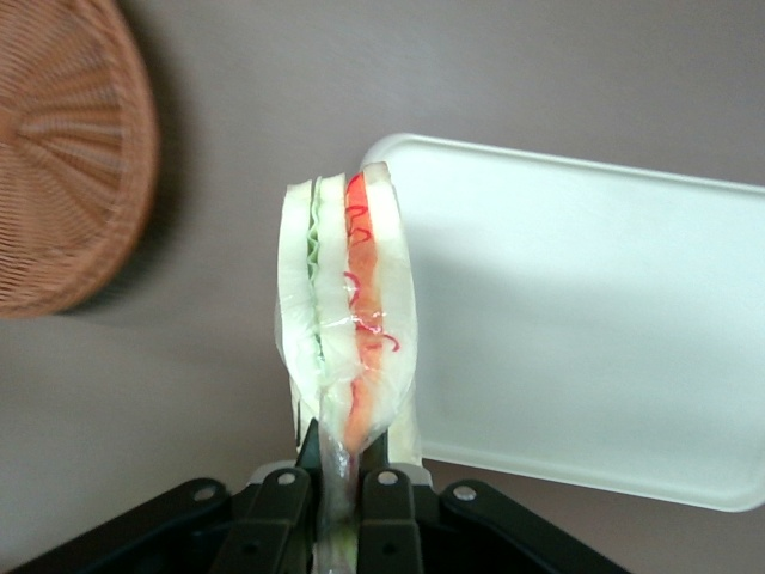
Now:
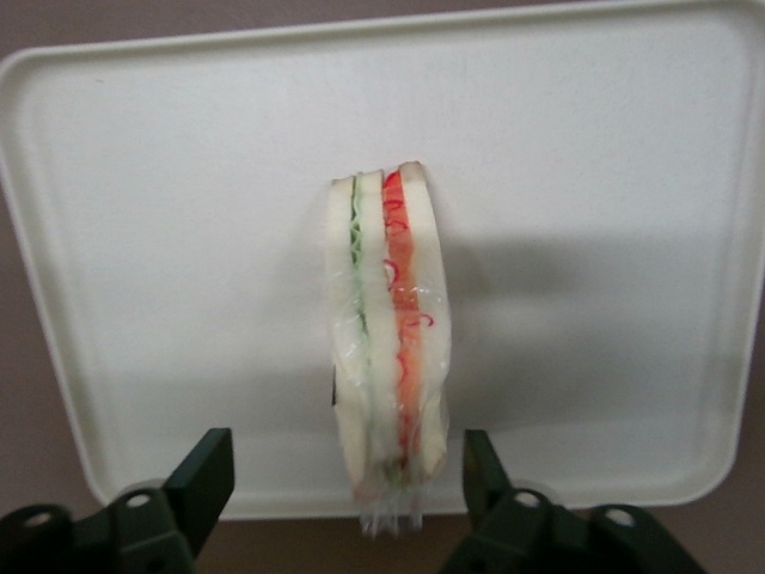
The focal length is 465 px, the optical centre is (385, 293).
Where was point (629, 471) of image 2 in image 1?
[698, 483]
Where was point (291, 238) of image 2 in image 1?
[528, 283]
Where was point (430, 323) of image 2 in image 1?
moved
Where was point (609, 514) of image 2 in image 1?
on the gripper
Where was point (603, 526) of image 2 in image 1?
on the gripper
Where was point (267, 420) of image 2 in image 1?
[468, 395]
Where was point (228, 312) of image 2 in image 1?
[469, 320]
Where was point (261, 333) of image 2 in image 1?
[486, 337]
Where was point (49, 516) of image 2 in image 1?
on the gripper
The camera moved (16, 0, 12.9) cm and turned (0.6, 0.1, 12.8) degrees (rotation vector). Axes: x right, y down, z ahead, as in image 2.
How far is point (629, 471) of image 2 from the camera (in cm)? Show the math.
In image 1: (698, 483)
Lens distortion: small
Without the rotation = (698, 483) rotated by (-0.6, -0.1, -12.8) degrees = (733, 414)
Parallax in x = 733 - 629 = 104 px
Pixels from centre = 733 - 385 = 348 px
Depth = (focal length · move right - pixels from centre · move ahead) / parallax = (465 · 16 - 348 · 12.9) / 104 = (7440 - 4489.2) / 104 = 2950.8 / 104 = 28.4 cm
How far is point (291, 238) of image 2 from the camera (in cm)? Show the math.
In image 1: (528, 283)
Lens distortion: small
Without the rotation = (528, 283) rotated by (-0.6, -0.1, -12.8) degrees = (522, 257)
Parallax in x = 522 - 291 = 231 px
Pixels from centre = 522 - 385 = 137 px
Depth = (focal length · move right - pixels from centre · move ahead) / parallax = (465 · 16 - 137 · 12.9) / 231 = (7440 - 1767.3) / 231 = 5672.7 / 231 = 24.6 cm
